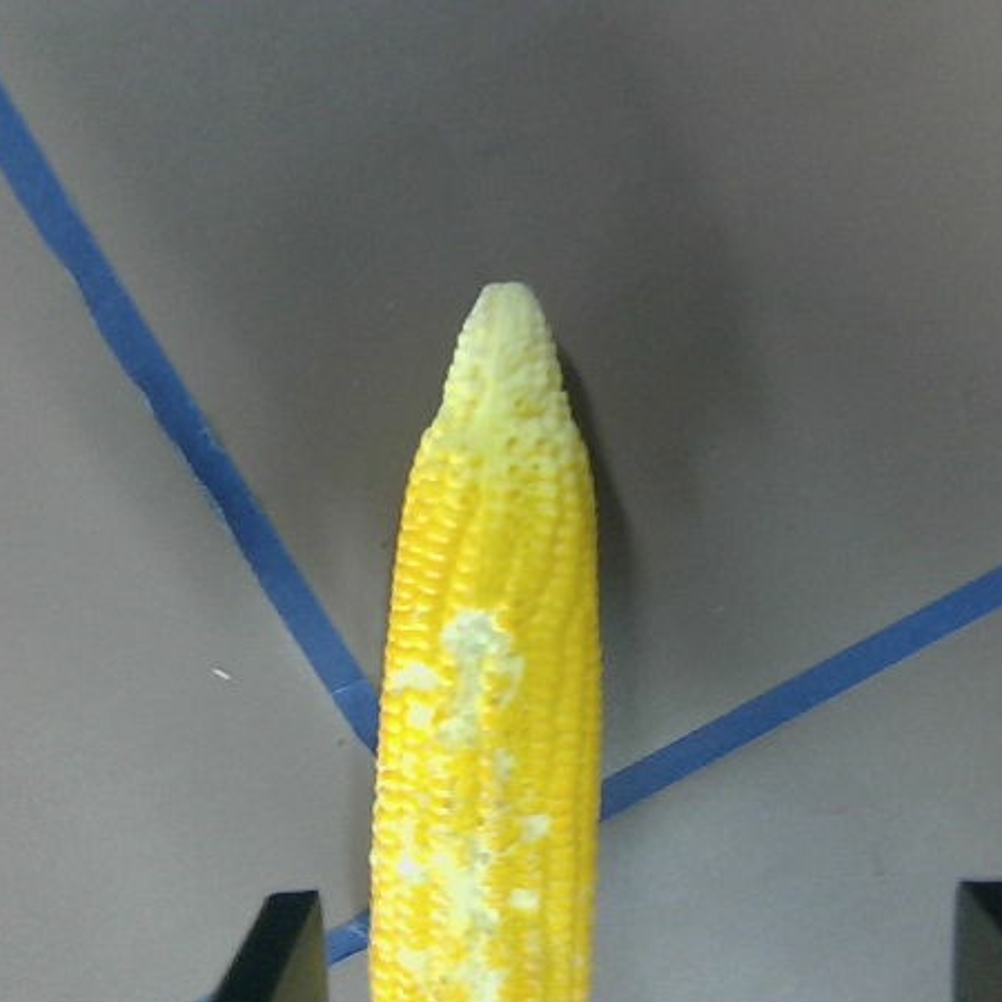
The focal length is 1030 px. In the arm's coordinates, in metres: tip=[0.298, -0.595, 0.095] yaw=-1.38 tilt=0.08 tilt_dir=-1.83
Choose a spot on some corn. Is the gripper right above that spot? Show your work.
Corn: pixel (490, 735)
Spot straight below the gripper: (590, 764)
Error right in the picture ≈ -0.022 m
Error up in the picture ≈ 0.009 m
Picture right, in the arm's axes = (cos(yaw), sin(yaw)) = (cos(-1.38), sin(-1.38)) = (0.190, -0.982)
Picture up, in the arm's axes = (-sin(yaw), cos(yaw)) = (0.982, 0.190)
Move = error right × picture right + error up × picture up = -0.022 × (0.190, -0.982) + 0.009 × (0.982, 0.190) = (0.005, 0.023) m
New position = tip + move = (0.298, -0.595) + (0.005, 0.023) = (0.303, -0.572) m
Distance to move = √(0.005² + 0.023²) = 0.024 m
Lined up (within 0.02 m)? 0.024 ≥ 0.02, so no
